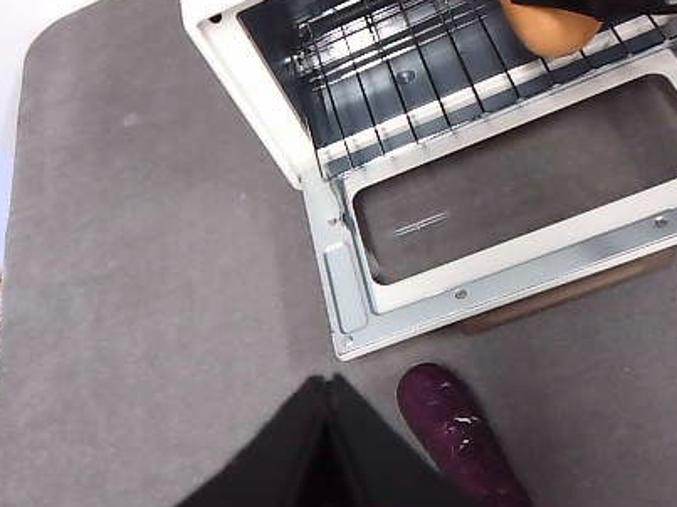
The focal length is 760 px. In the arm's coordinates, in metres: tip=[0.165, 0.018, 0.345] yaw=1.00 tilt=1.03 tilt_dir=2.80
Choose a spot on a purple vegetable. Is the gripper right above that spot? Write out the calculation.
Purple vegetable: at (464, 449)
Spot straight below the gripper: below the image
Error right in the image ≈ -0.032 m
Error up in the image ≈ 0.108 m
Image right, in the arm's axes = (cos(yaw), sin(yaw)) = (cos(1.00), sin(1.00)) = (0.540, 0.841)
Image up, in the arm's axes = (-sin(yaw), cos(yaw)) = (-0.841, 0.540)
Move = error right · image right + error up · image up = -0.032 · (0.540, 0.841) + 0.108 · (-0.841, 0.540) = (-0.108, 0.031) m
Goal = tip + move = (0.165, 0.018) + (-0.108, 0.031) = (0.057, 0.049) m
Length of the move = √((-0.108)² + 0.031²) = 0.112 m
Lined up (within 0.02 m)? 0.112 ≥ 0.02, so no
